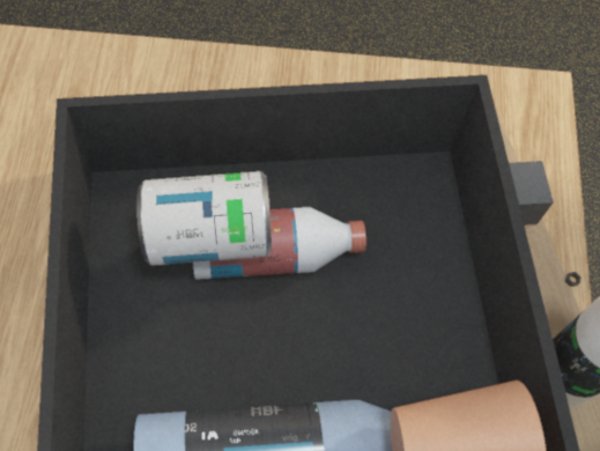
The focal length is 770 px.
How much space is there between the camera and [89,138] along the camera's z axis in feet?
2.420

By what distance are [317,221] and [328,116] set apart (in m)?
0.107

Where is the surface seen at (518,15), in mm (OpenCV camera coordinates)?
(520, -500, 1868)

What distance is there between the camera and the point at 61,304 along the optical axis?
24.35 inches

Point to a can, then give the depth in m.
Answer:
[204, 219], 0.629 m

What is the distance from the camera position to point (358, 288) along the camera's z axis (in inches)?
29.55

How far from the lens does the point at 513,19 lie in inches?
73.32

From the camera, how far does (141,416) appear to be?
0.626 m

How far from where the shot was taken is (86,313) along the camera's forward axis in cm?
71.6

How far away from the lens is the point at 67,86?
33.35 inches

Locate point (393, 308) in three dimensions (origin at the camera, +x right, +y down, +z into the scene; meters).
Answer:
(0.090, 0.080, 0.743)

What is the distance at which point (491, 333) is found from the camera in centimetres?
72.6

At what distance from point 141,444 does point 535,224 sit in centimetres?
45.0

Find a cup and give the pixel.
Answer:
(472, 446)
